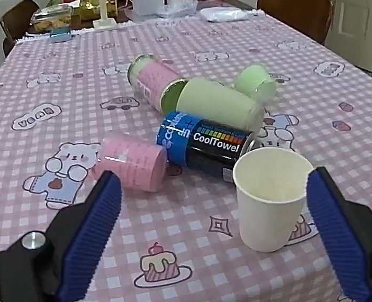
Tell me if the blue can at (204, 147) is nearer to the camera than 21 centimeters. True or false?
false
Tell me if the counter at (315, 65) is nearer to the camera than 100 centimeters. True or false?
true
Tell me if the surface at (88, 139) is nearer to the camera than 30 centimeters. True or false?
false
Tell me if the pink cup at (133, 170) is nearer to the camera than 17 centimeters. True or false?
false
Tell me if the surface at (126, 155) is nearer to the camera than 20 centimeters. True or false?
false
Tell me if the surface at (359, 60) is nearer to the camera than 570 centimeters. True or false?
true
